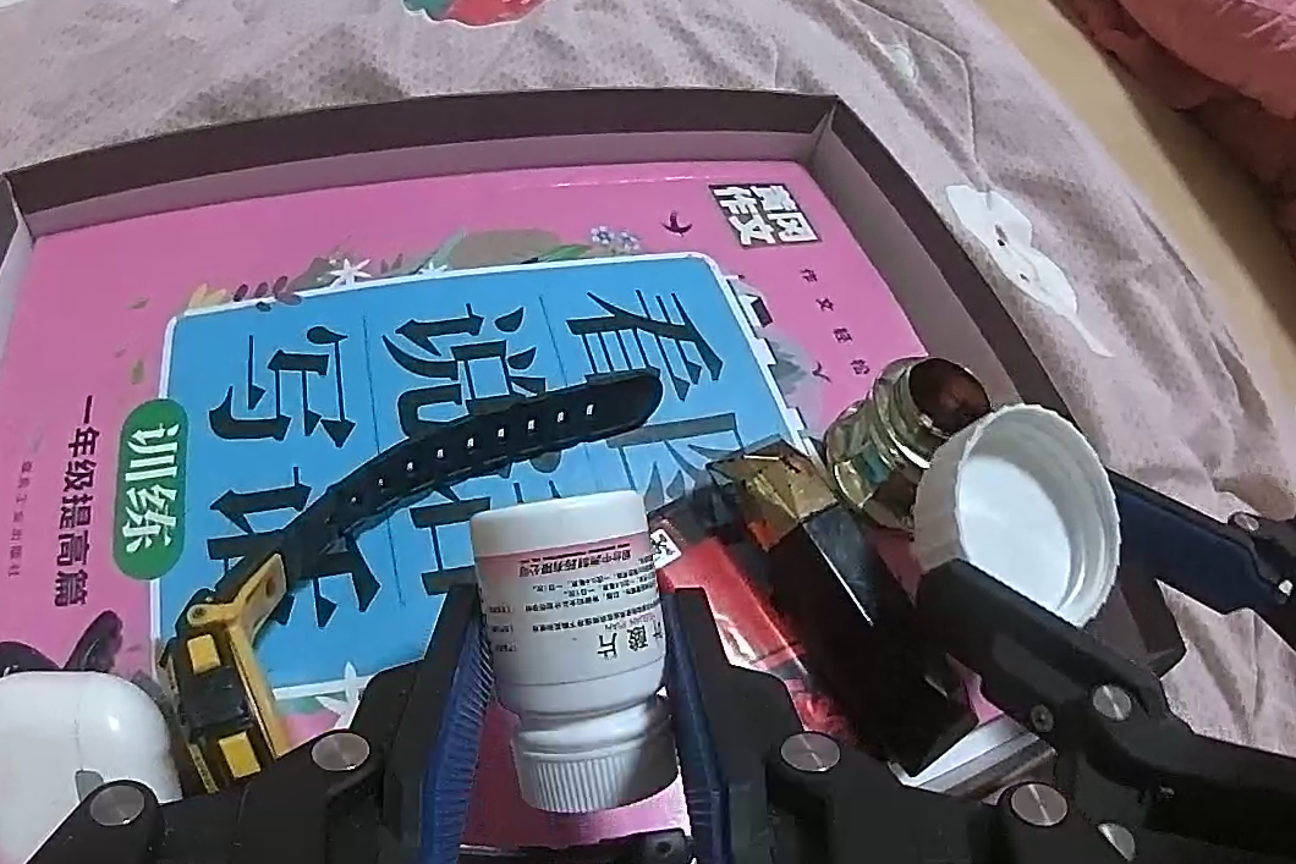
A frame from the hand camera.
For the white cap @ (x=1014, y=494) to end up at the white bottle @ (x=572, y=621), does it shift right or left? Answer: left
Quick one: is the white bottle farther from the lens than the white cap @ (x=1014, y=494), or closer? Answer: closer
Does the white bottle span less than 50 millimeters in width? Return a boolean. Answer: true
